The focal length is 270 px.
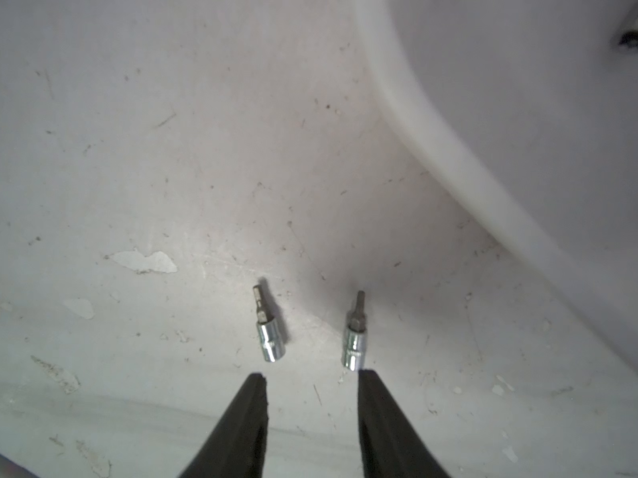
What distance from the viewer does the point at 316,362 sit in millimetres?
137

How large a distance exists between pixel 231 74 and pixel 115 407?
18.1 centimetres

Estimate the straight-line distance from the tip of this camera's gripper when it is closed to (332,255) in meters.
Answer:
0.051

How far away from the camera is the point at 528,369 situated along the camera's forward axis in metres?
0.130

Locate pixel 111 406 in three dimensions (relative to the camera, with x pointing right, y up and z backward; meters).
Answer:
(-0.121, -0.091, -0.153)

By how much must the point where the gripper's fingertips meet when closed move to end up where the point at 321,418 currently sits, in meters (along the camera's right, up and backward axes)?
(0.004, -0.040, -0.048)

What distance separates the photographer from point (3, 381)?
15.5 cm

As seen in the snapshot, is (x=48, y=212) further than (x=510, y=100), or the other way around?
(x=48, y=212)

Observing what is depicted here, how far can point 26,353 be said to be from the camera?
14.9 centimetres

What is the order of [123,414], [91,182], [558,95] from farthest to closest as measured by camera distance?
[123,414] > [91,182] > [558,95]

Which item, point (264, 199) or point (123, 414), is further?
point (123, 414)

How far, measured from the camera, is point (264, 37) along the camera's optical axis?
0.349 ft

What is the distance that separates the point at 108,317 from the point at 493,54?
20.8cm

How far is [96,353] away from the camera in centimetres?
14.6

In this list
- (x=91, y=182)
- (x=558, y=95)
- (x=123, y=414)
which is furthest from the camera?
(x=123, y=414)

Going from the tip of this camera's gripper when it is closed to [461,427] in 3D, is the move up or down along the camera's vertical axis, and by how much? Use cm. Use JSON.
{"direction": "down", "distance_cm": 4.0}

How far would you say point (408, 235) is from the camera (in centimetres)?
12.0

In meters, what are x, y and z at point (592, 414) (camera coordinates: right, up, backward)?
(0.129, -0.077, -0.133)

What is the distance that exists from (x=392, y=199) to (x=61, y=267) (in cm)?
17.0

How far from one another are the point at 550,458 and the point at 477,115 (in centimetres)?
16.1

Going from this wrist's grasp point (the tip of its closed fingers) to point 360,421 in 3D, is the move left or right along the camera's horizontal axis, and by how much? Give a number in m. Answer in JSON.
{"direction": "right", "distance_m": 0.018}

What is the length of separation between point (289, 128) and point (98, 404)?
0.182 metres

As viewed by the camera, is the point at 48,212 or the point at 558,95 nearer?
the point at 558,95

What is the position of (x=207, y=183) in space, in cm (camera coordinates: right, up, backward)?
(-5.1, 2.4, -12.1)

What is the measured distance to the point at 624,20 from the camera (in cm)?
9.5

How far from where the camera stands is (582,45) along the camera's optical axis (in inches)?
3.85
